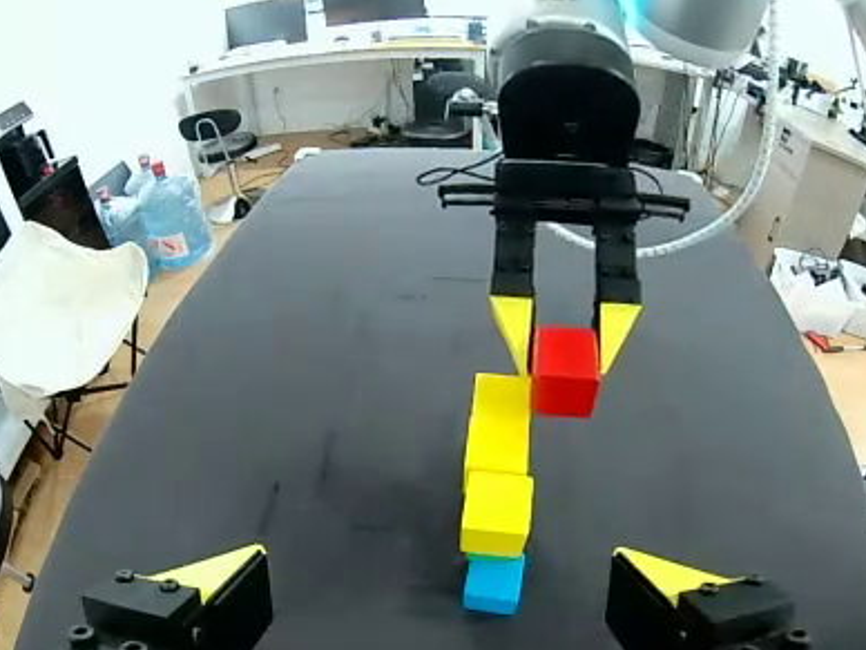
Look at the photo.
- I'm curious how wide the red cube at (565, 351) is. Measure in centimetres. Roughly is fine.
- It's about 3 centimetres across.
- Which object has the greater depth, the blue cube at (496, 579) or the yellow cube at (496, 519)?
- The more distant is the blue cube.
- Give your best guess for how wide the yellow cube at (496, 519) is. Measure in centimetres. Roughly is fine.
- 3 centimetres wide.
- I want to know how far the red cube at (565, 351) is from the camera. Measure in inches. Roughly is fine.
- I'd estimate 8 inches.
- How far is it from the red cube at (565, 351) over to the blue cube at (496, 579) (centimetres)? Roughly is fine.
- My estimate is 13 centimetres.
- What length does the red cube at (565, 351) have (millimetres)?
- I make the red cube at (565, 351) about 42 millimetres.
